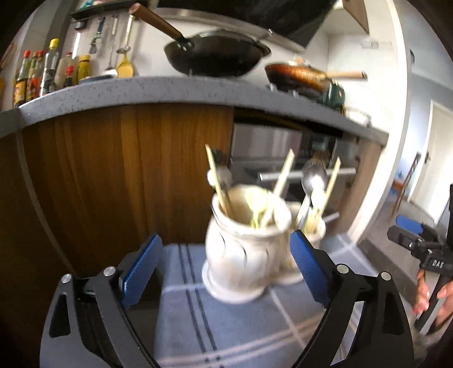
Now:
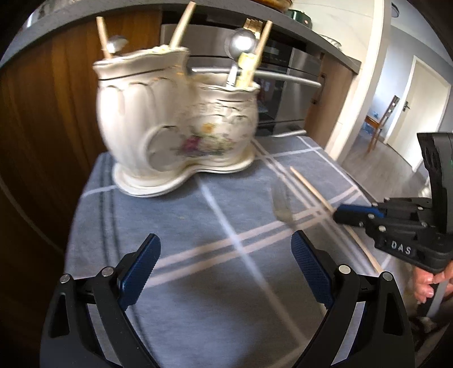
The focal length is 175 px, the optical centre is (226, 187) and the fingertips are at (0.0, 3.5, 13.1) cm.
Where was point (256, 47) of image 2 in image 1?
[327, 185]
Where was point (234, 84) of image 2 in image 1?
[306, 218]
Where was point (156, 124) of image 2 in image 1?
[264, 272]
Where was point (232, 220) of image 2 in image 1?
[292, 315]
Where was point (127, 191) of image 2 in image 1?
[216, 296]
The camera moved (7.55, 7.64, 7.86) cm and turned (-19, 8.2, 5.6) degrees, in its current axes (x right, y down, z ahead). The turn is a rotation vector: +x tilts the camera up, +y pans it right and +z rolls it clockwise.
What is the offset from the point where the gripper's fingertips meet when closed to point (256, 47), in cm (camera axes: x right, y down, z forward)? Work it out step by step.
In image 1: (327, 185)
Lens distortion: too large to triangulate
Estimated depth ≈ 16.0 cm
Right of the camera ≈ 3.6 cm
Down from the camera ≈ -17.1 cm
Offset = (right, down, depth) − fingertips = (3.6, -17.1, 16.0) − (0.0, 3.5, 13.1) = (3.6, -20.6, 2.9) cm
Between the fingers? no
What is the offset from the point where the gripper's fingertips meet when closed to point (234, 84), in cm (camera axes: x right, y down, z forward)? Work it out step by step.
In image 1: (306, 218)
Lens distortion: too large to triangulate
Estimated depth ≈ 18.2 cm
Right of the camera ≈ 0.9 cm
Down from the camera ≈ -12.2 cm
Offset = (right, down, depth) − fingertips = (0.9, -12.2, 18.2) − (0.0, 3.5, 13.1) = (0.9, -15.7, 5.1) cm
Between the fingers? no
